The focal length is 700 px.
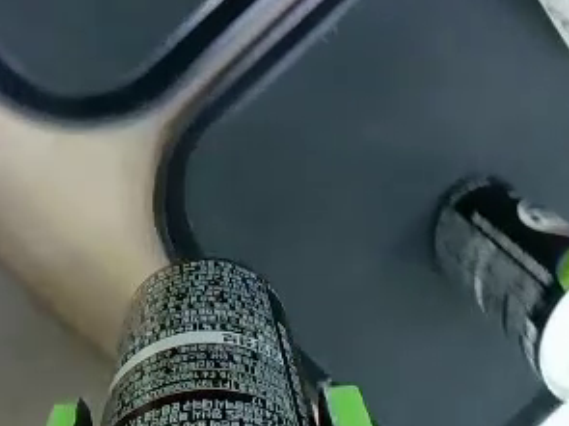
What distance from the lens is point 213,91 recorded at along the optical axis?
29.8cm

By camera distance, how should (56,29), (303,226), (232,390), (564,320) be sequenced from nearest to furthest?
(232,390)
(564,320)
(56,29)
(303,226)

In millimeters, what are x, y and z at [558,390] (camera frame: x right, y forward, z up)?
(103, 241, -64)

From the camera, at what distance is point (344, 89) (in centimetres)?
30.9

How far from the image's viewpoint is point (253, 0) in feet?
0.95

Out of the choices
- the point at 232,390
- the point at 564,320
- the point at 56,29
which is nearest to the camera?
the point at 232,390

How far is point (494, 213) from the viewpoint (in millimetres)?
295

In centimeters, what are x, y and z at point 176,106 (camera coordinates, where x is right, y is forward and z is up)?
(-4.6, 29.7, 4.6)

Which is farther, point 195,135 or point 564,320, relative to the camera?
point 195,135

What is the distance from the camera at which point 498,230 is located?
11.13 inches

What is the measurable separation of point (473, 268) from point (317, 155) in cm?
8.6

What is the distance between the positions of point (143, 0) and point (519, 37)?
0.17 metres

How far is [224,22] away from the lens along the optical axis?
0.29 metres

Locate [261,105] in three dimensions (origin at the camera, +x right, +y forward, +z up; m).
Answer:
(-0.010, 0.304, 0.047)

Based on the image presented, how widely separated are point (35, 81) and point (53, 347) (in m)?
0.13

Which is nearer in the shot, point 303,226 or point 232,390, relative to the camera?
point 232,390

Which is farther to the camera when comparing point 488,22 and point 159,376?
point 488,22

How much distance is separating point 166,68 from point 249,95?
0.124 ft

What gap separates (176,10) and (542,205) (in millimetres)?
205

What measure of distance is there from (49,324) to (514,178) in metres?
0.24

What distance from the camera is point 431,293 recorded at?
1.147 ft

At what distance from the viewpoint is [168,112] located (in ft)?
0.98

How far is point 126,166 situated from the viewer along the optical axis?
0.30 meters
